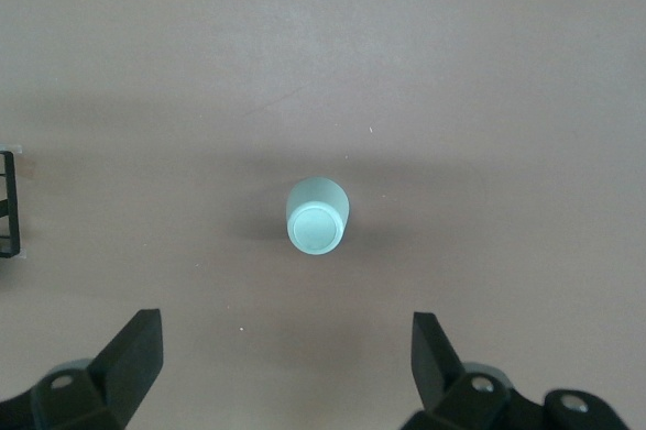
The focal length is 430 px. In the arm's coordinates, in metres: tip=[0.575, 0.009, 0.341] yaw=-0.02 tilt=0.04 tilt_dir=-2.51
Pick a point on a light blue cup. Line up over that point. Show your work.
Light blue cup: at (318, 204)
Going straight down, the gripper lands at: (316, 179)
Offset right in the image ≈ 0.003 m
Offset up in the image ≈ -0.013 m
Image right, in the arm's axes = (cos(yaw), sin(yaw)) = (cos(-0.02), sin(-0.02)) = (1.000, -0.020)
Image up, in the arm's axes = (-sin(yaw), cos(yaw)) = (0.020, 1.000)
Move = offset right · image right + offset up · image up = 0.003 · (1.000, -0.020) + (-0.013) · (0.020, 1.000) = (0.003, -0.013) m
Target = tip + move = (0.575, 0.009) + (0.003, -0.013) = (0.578, -0.004) m
Length of the move = √(0.003² + (-0.013)²) = 0.013 m
Lined up before moving (within 0.02 m)? 0.013 < 0.02, so yes
